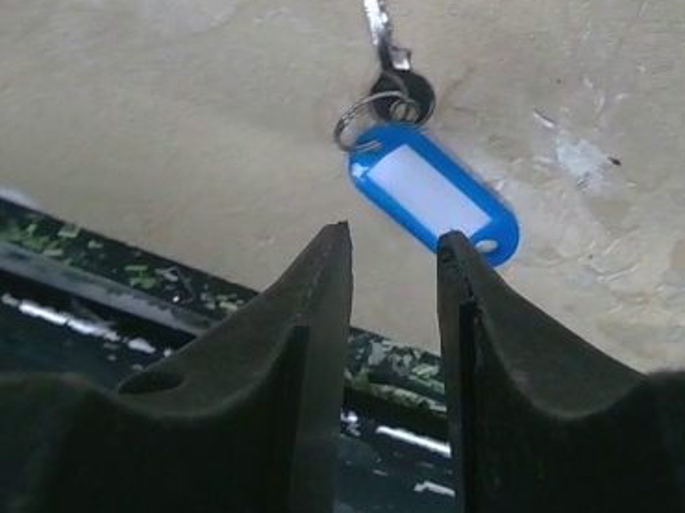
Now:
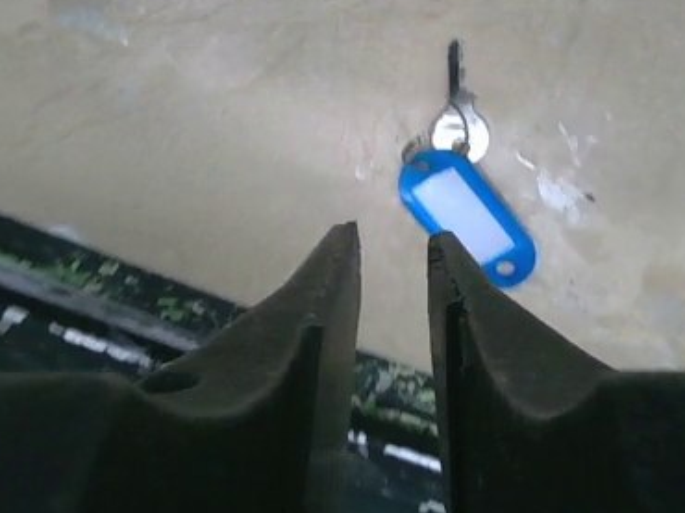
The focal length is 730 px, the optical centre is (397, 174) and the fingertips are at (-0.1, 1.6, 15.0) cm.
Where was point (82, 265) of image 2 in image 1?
[39, 229]
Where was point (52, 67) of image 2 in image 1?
out of view
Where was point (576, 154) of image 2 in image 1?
[602, 112]
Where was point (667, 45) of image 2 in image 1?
out of view
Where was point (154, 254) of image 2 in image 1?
[115, 220]
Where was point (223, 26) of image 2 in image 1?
out of view
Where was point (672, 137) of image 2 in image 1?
out of view
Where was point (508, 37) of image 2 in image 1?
out of view
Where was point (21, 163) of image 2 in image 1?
out of view
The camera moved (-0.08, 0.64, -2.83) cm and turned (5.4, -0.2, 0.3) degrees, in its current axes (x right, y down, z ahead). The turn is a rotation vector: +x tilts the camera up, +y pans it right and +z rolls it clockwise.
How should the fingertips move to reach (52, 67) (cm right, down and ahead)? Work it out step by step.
Same point in image 1: out of view, so can't triangulate
Depth: about 19.2 cm
Right of the camera = (x - centre x) * depth / focal length = (52 - 397) * 19.2 / 730 = -9.1 cm
Down from the camera = (y - centre y) * depth / focal length = (67 - 174) * 19.2 / 730 = -2.8 cm
Offset = (right, down, depth) - fingertips = (-9.1, -2.8, 19.2) - (-0.1, 1.6, 15.0) = (-9.0, -4.4, 4.2) cm
Is that point where the fingertips would close? no
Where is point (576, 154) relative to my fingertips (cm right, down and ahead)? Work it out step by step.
Same point in image 1: (602, 112)
Lens distortion: small
Corrected for the turn = (602, 112) rotated by (-5.4, 0.2, -0.3) degrees = (604, 180)
Shift in x = 604 - 576 = 28 px
Pixels from centre = 604 - 397 = 207 px
Depth = (focal length * move right - pixels from centre * move ahead) / shift = (730 * (-0.08) - 207 * (-2.83)) / 28 = (-58.4 - (-585.81)) / 28 = 527.41 / 28 = 18.8 cm
Right of the camera = (x - centre x) * depth / focal length = (576 - 397) * 18.8 / 730 = 4.6 cm
Down from the camera = (y - centre y) * depth / focal length = (154 - 174) * 18.8 / 730 = -0.5 cm
Offset = (right, down, depth) - fingertips = (4.6, -0.5, 18.8) - (-0.1, 1.6, 15.0) = (4.7, -2.1, 3.8) cm
Is that point where the fingertips would close? no
